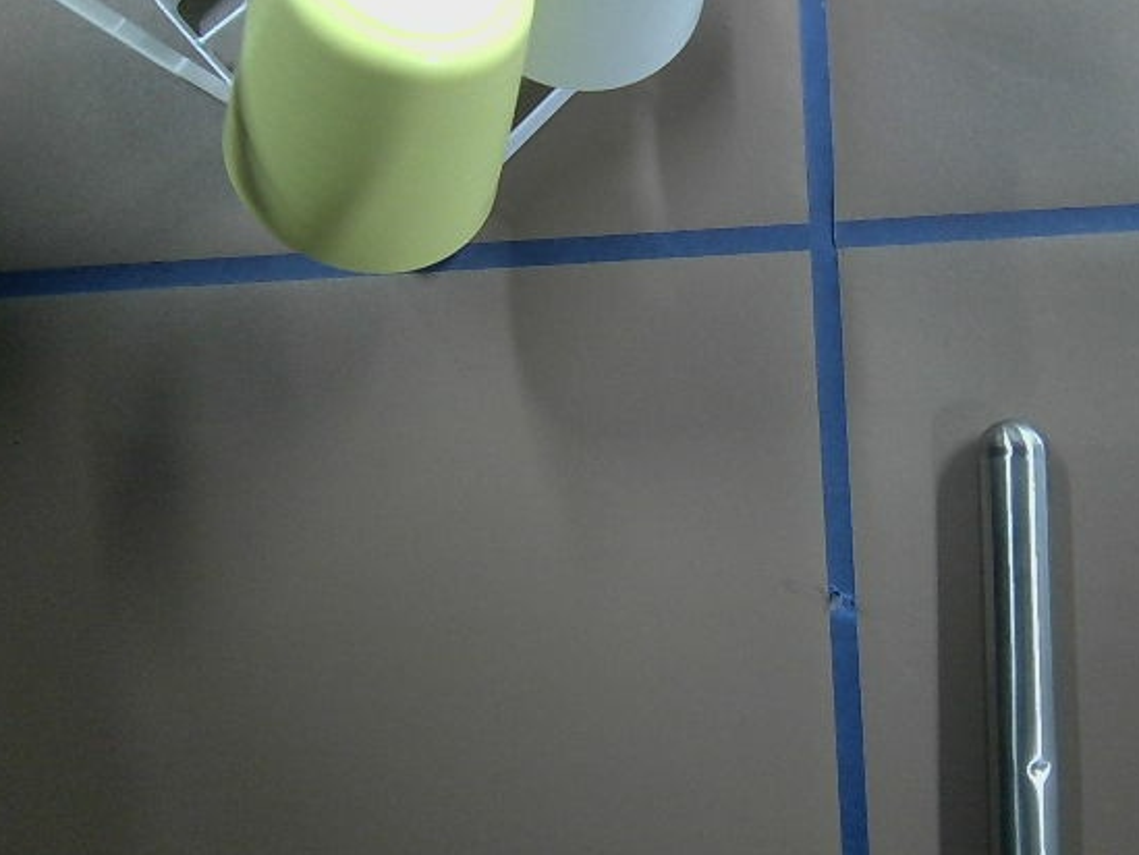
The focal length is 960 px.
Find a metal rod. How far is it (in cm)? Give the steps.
Pixel: (1015, 499)
Edges: (993, 658), (1051, 656)
Size in pixels = sqrt((1051 - 993)^2 + (658 - 656)^2) = 58 px
Real size ≈ 1.9 cm
Depth = focal length * real size / size in pixels = 960 * 1.9 / 58 = 31.4 cm
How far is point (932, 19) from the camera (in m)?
0.348
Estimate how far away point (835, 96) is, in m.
0.350
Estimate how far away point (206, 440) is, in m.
0.358
